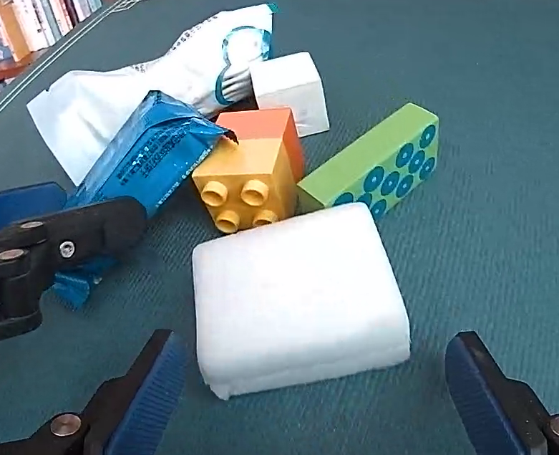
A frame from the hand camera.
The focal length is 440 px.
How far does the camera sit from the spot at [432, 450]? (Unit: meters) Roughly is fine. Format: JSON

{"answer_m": 0.11}

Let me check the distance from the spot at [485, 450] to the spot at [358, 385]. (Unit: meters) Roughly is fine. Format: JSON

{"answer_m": 0.05}

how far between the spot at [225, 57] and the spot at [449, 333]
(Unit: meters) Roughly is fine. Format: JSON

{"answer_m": 0.16}

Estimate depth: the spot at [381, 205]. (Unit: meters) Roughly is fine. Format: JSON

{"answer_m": 0.16}

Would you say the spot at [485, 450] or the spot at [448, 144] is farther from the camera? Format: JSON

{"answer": "spot at [448, 144]"}

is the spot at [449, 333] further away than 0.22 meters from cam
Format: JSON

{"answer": false}

